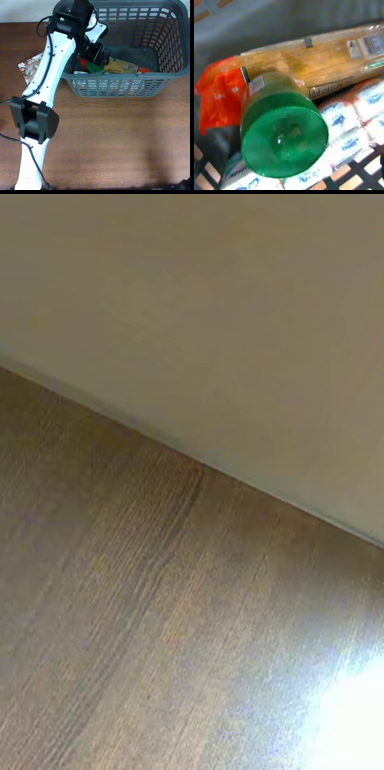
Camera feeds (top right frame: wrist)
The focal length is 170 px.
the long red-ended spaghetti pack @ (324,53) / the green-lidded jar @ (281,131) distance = 11.8cm
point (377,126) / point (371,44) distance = 9.2cm
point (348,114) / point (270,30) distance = 14.5cm
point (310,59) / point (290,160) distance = 11.4cm
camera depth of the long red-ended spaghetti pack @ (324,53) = 18.9cm
